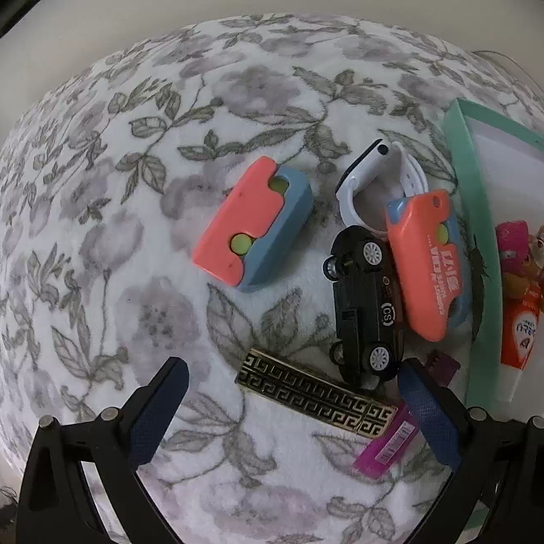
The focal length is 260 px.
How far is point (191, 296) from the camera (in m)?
0.14
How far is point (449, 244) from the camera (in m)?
0.10
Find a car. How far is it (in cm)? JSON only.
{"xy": [358, 267], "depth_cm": 10.6}
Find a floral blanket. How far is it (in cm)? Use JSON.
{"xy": [79, 289], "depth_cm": 14.5}
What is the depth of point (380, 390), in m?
0.13
